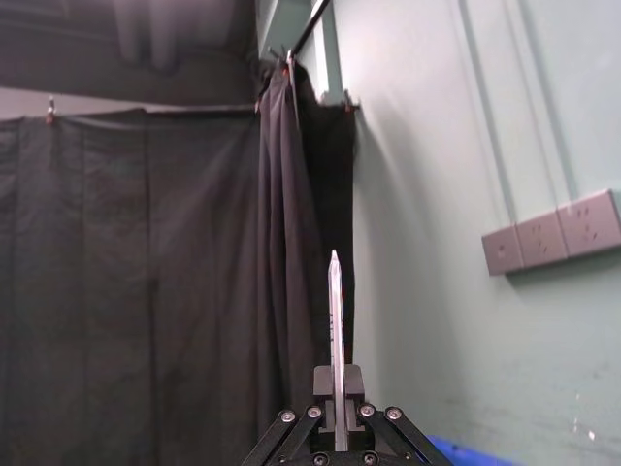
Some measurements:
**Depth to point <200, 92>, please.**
about 2995 mm

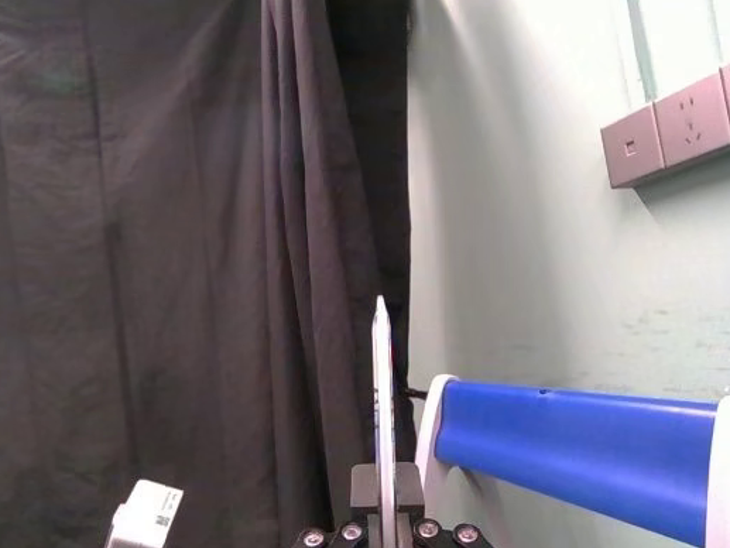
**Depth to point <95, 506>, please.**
about 1061 mm

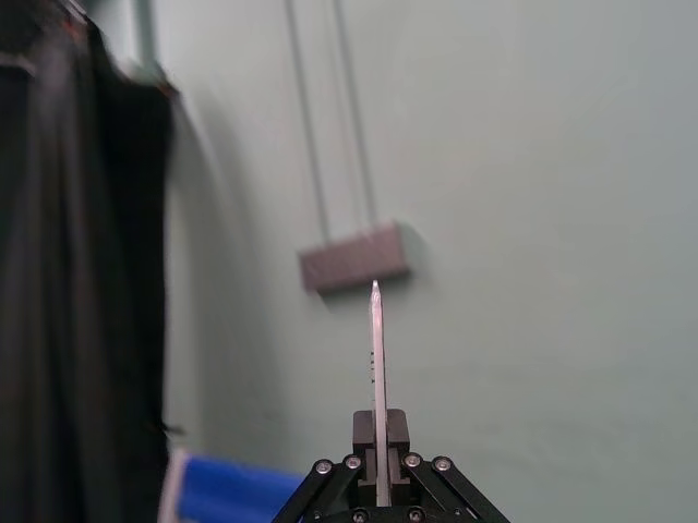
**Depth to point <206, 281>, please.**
about 1219 mm

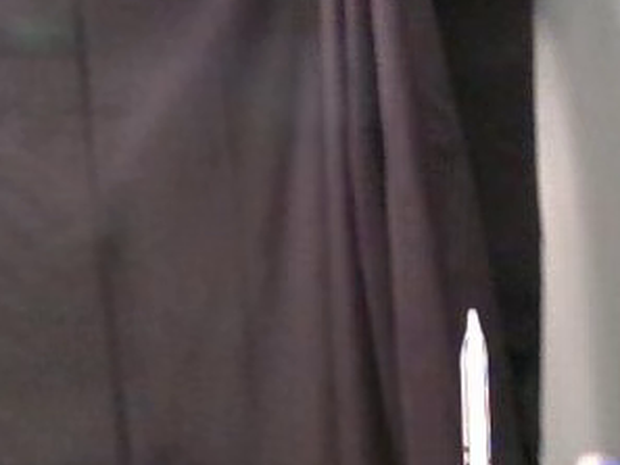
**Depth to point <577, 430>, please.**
about 1250 mm

